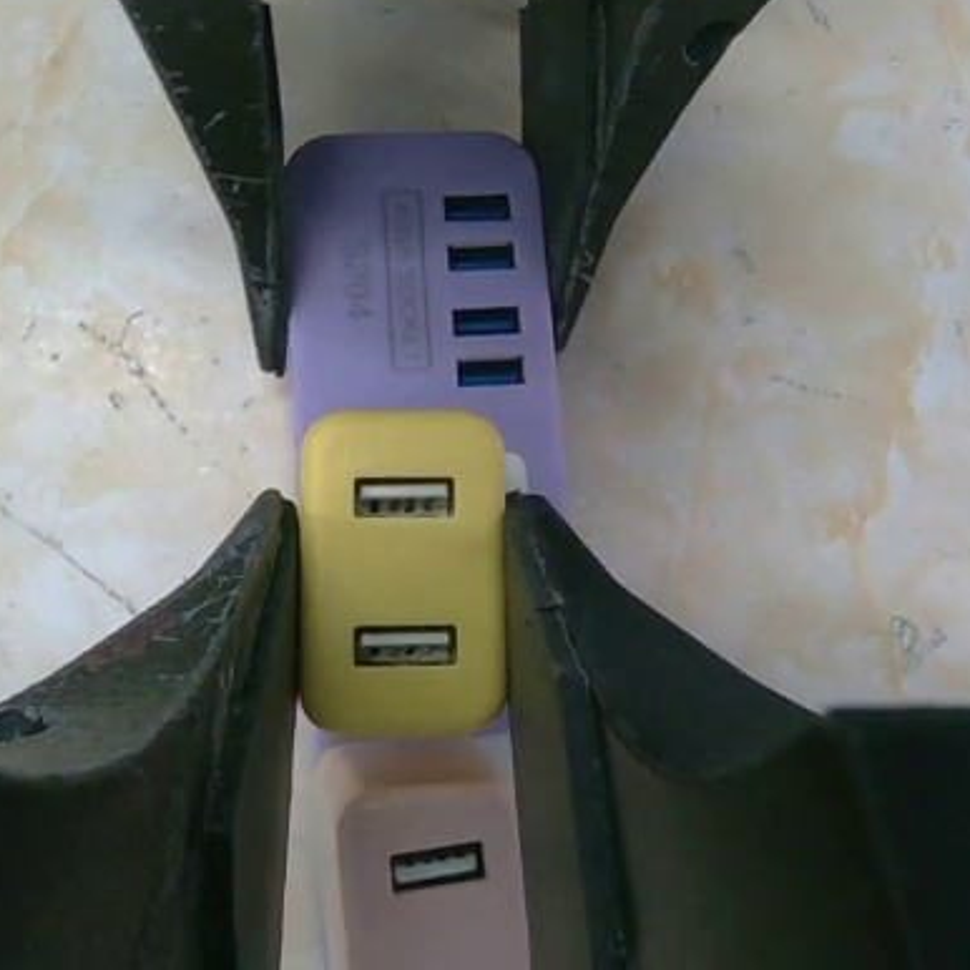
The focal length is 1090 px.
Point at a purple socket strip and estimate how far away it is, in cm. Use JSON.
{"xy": [418, 310], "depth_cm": 19.9}
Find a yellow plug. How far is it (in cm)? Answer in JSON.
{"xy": [395, 466], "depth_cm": 13.4}
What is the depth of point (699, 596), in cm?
22.7
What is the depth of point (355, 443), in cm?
13.4
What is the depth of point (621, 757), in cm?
6.8
